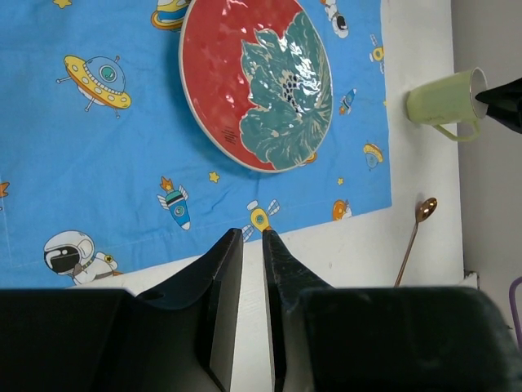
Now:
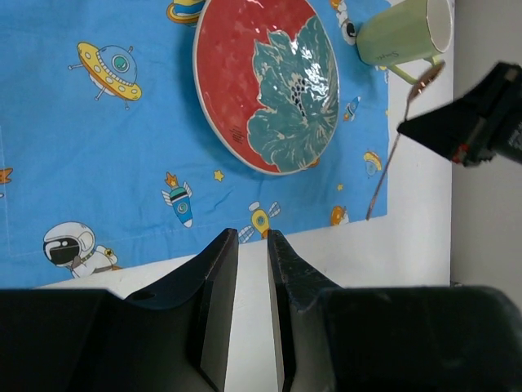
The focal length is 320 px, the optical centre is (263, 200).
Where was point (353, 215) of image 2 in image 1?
[356, 208]
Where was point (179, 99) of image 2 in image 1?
[169, 104]
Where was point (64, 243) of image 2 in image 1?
[64, 252]
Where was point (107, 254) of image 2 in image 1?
[107, 260]
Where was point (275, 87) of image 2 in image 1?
[266, 86]
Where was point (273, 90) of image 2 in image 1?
[264, 88]
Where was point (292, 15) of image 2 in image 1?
[278, 13]
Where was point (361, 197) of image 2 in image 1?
[363, 190]
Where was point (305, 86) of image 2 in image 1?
[297, 83]
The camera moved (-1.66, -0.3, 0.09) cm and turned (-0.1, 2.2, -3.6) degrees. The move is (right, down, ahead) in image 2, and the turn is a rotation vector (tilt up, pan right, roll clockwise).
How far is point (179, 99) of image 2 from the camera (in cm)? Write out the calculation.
Match in image 1: (169, 104)
Lens distortion: small
Without the rotation = (169, 104) rotated by (0.1, -2.2, 3.6) degrees = (162, 96)
Parallax in x = 162 - 179 = -17 px
Pixels from centre = 162 - 263 = -101 px
Depth = (focal length · move right - pixels from centre · move ahead) / parallax = (320 · (-1.66) - (-101) · 0.09) / (-17) = (-531.2 - (-9.09)) / (-17) = -522.11 / (-17) = 30.7 cm
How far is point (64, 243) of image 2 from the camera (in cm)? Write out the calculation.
Match in image 1: (64, 252)
Lens distortion: small
Without the rotation = (64, 252) rotated by (0.1, -2.2, 3.6) degrees = (44, 239)
Parallax in x = 44 - 64 = -20 px
Pixels from centre = 44 - 263 = -219 px
Depth = (focal length · move right - pixels from centre · move ahead) / parallax = (320 · (-1.66) - (-219) · 0.09) / (-20) = (-531.2 - (-19.71)) / (-20) = -511.49 / (-20) = 25.6 cm
